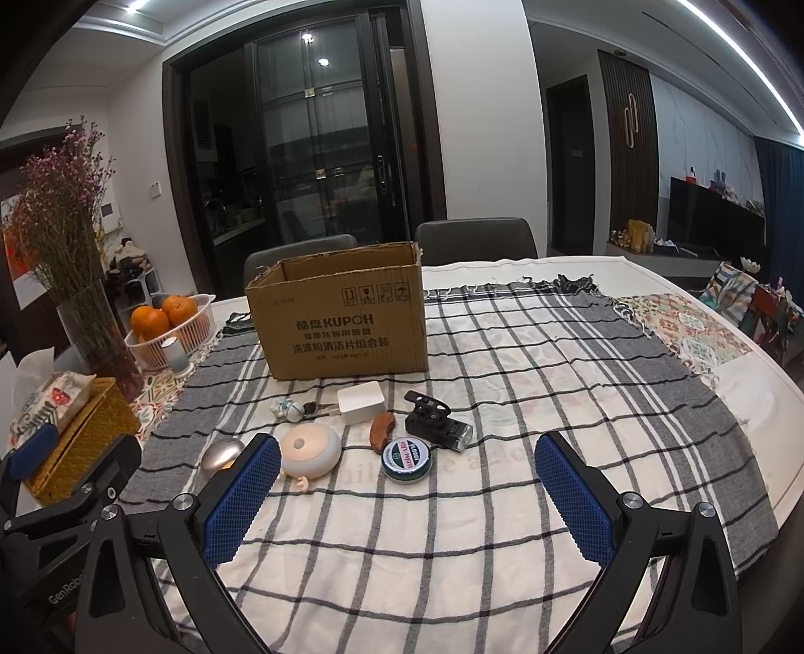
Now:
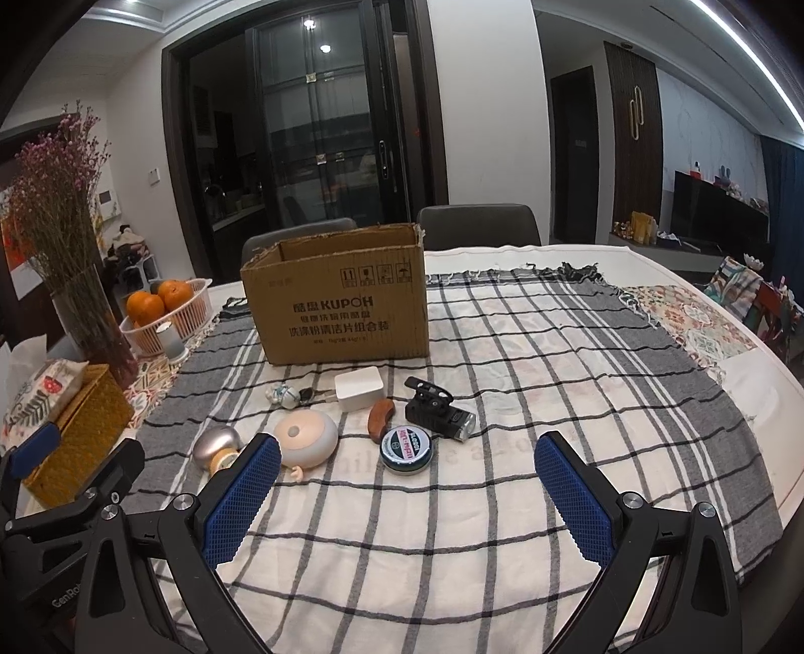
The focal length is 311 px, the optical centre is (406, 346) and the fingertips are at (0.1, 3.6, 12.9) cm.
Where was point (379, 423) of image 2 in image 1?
[380, 436]
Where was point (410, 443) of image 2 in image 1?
[410, 454]
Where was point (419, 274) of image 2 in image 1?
[417, 292]
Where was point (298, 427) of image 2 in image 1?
[303, 439]
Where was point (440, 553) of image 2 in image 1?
[440, 556]
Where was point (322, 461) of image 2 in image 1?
[326, 472]
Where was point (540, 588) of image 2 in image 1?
[535, 589]
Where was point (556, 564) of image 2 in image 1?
[550, 566]
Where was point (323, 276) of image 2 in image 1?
[325, 295]
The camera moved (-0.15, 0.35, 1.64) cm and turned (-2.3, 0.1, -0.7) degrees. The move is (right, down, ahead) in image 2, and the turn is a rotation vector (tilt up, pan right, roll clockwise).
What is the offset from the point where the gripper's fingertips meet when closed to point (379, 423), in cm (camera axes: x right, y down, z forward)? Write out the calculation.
In image 1: (380, 436)
Lens distortion: small
Without the rotation = (380, 436) rotated by (2.3, -0.1, 0.7) degrees = (379, 422)
Shift in y = 422 - 423 = -1 px, too small to triangulate
Estimated depth ≈ 31.3 cm
Right of the camera ≈ -2.8 cm
Down from the camera ≈ 8.0 cm
Offset = (right, down, depth) - fingertips = (-2.8, 8.0, 31.3) - (0.1, 3.6, 12.9) = (-2.9, 4.4, 18.4) cm
Would closing now pinch that exact spot? no
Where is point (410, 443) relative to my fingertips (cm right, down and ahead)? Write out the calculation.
In image 1: (410, 454)
Lens distortion: small
Without the rotation = (410, 454) rotated by (2.3, -0.1, 0.7) degrees = (408, 440)
Shift in y = 440 - 443 = -3 px, too small to triangulate
Estimated depth ≈ 27.8 cm
Right of the camera ≈ 0.4 cm
Down from the camera ≈ 9.0 cm
Offset = (right, down, depth) - fingertips = (0.4, 9.0, 27.8) - (0.1, 3.6, 12.9) = (0.3, 5.4, 14.9) cm
Would closing now pinch that exact spot? no
